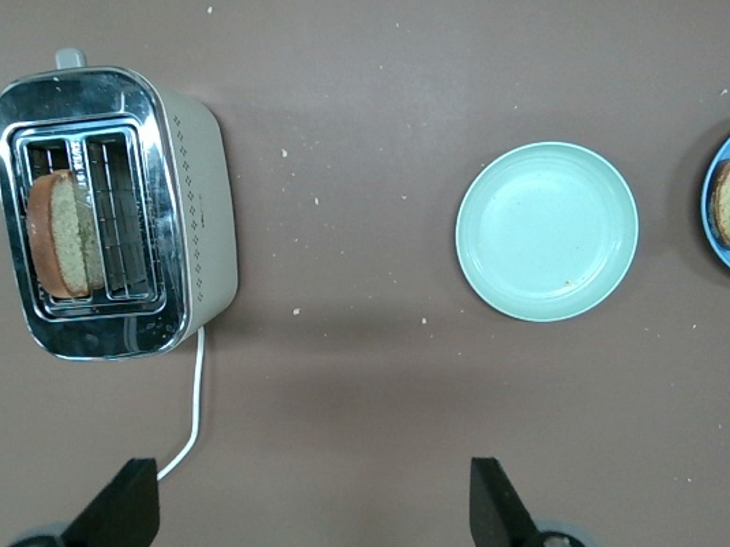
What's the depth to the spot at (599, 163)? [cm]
57.5
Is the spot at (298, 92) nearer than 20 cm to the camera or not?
No.
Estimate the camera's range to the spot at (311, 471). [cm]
66.0
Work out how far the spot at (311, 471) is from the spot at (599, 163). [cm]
49.4
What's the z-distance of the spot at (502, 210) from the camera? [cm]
59.6
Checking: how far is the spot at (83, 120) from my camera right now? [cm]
42.1
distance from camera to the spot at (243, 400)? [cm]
64.7
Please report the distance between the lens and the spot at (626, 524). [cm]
65.8
